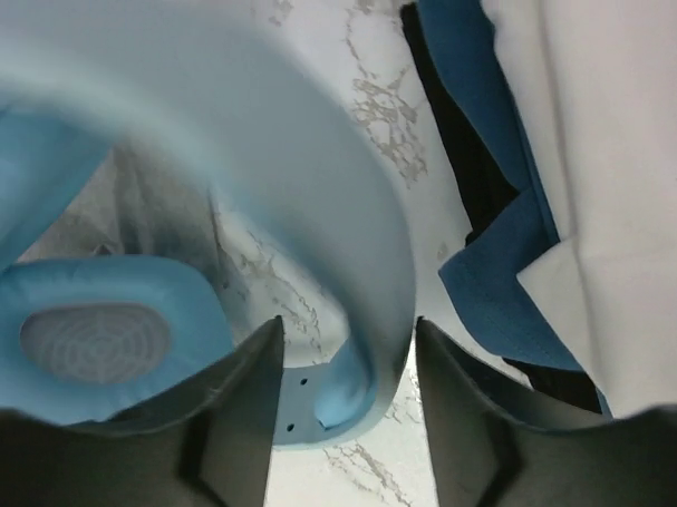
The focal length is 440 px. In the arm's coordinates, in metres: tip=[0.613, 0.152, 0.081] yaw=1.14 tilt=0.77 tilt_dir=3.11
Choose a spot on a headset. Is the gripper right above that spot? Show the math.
Headset: at (105, 306)
Spot straight below the gripper: (395, 291)
Gap right in the picture: about -0.093 m
Gap up in the picture: about 0.004 m
Picture right, in the arm's axes = (cos(yaw), sin(yaw)) = (cos(1.14), sin(1.14)) = (0.418, 0.909)
Picture up, in the arm's axes = (-sin(yaw), cos(yaw)) = (-0.909, 0.418)
Move = gap right * picture right + gap up * picture up = -0.093 * (0.418, 0.909) + 0.004 * (-0.909, 0.418) = (-0.043, -0.083) m
Goal = tip + move = (0.613, 0.152) + (-0.043, -0.083) = (0.570, 0.069) m
Length of the move = sqrt((-0.043)^2 + (-0.083)^2) = 0.093 m
Lined up (within 0.02 m)? 0.093 >= 0.02, so no
